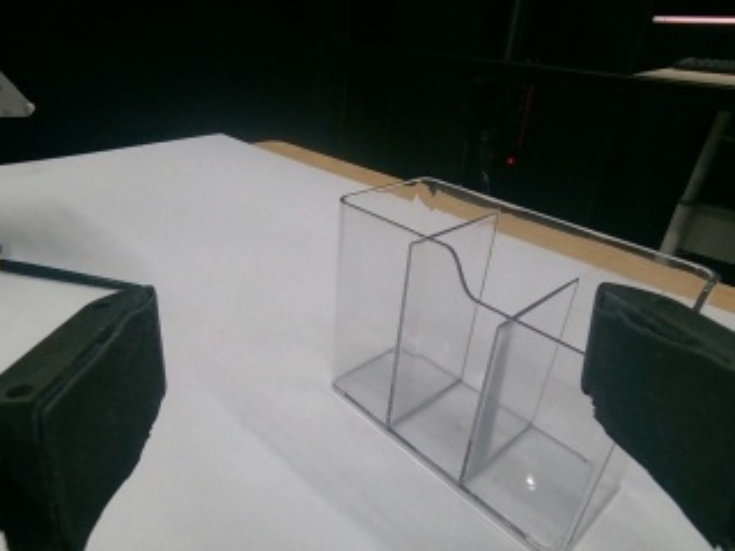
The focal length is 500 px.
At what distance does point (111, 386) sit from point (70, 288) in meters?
0.29

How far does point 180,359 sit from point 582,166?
1.70 meters

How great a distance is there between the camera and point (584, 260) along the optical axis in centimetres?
20.9

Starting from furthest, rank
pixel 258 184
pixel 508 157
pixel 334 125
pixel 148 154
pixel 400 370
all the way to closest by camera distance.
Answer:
pixel 508 157 > pixel 334 125 > pixel 148 154 > pixel 258 184 > pixel 400 370

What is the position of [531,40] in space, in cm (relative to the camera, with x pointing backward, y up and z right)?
(-189.2, 87.2, 60.3)

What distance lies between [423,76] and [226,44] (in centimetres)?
61.2

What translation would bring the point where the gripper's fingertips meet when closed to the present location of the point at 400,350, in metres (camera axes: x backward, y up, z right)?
(-0.096, -0.022, 0.013)

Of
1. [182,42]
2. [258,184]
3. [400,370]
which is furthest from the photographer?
[182,42]

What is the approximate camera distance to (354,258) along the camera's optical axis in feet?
0.70

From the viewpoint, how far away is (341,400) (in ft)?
0.81

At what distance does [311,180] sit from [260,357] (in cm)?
32.2

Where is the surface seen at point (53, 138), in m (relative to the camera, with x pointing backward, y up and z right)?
(-1.064, 0.308, -0.706)

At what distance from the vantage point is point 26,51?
3.178 feet

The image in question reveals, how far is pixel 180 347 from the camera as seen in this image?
0.886ft

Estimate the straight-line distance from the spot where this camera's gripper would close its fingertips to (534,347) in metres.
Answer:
0.07

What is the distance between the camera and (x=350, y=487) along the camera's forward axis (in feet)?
0.67

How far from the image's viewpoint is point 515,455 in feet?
0.59

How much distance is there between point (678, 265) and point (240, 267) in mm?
269

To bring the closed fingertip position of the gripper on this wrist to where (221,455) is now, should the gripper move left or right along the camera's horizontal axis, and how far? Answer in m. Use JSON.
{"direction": "left", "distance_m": 0.063}

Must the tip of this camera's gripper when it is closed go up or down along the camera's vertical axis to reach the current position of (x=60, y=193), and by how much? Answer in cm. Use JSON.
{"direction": "up", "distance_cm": 8.8}

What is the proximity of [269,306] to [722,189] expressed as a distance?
5.613ft

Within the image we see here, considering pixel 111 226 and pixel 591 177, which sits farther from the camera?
pixel 591 177

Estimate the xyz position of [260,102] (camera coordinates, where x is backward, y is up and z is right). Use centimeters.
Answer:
(-143.8, 50.8, -31.5)

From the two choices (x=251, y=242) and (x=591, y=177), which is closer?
(x=251, y=242)

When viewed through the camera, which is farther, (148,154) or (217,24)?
(217,24)

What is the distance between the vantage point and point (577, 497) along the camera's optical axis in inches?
6.65

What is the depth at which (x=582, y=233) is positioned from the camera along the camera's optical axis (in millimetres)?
205
